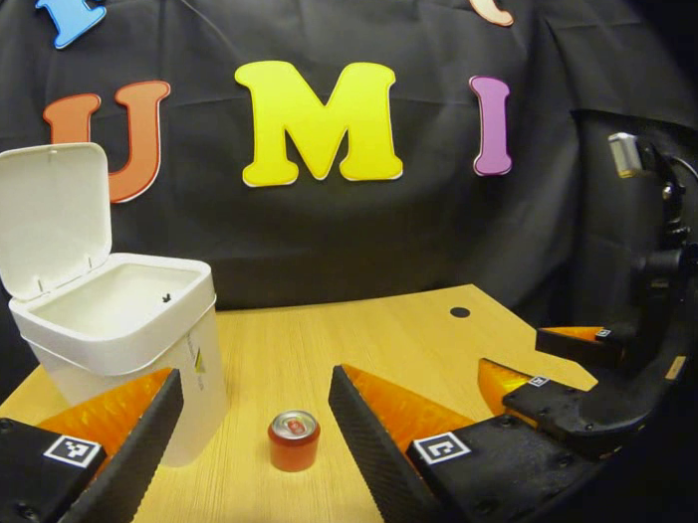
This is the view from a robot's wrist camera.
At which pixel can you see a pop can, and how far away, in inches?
x=293, y=439, 11.7 inches
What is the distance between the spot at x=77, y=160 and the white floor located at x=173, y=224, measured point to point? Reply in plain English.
I can't see the white floor here.
